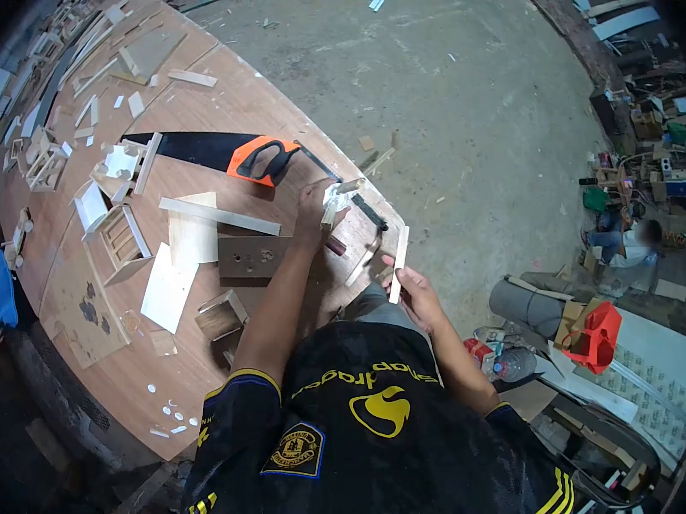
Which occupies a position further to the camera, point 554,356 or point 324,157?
point 554,356

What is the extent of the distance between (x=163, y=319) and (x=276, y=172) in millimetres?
489

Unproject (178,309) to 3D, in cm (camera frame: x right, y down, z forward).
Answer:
(-42.8, 13.2, 58.0)

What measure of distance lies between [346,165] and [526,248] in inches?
69.76

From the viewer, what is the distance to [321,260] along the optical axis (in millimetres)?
639

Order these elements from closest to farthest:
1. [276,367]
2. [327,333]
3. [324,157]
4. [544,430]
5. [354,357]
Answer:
[276,367]
[354,357]
[327,333]
[324,157]
[544,430]

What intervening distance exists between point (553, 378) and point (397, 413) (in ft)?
7.38

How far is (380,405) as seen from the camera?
28.2 centimetres

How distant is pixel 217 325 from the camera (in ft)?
1.78

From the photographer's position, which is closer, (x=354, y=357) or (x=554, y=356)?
(x=354, y=357)

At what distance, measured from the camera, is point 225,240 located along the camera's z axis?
58.3 cm

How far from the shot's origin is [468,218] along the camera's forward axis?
1576mm

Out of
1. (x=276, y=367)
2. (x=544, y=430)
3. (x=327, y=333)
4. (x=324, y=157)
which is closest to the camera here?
(x=276, y=367)

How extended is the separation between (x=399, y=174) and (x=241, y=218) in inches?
43.73

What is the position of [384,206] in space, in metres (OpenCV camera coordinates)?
(0.103, -0.126, 0.642)

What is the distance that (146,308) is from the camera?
1.855ft

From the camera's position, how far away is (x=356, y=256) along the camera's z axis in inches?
25.42

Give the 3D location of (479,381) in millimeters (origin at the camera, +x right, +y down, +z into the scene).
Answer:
(242, 218, 384)

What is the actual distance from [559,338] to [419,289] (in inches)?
47.20

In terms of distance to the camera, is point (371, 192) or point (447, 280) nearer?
point (371, 192)

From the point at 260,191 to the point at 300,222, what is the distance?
0.17m

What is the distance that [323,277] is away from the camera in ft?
2.11

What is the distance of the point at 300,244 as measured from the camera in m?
0.50
